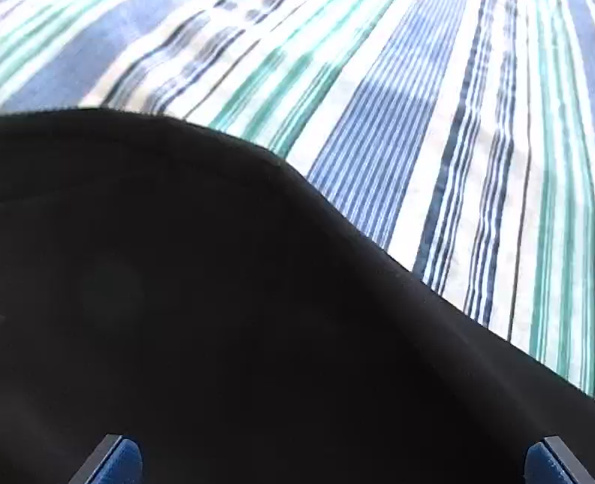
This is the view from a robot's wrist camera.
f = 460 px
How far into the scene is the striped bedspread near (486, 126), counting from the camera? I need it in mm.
293 millimetres
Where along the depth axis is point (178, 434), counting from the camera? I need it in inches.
6.1 inches
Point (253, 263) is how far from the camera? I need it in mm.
187 millimetres
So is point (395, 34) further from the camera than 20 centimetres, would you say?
yes
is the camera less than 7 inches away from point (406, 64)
no
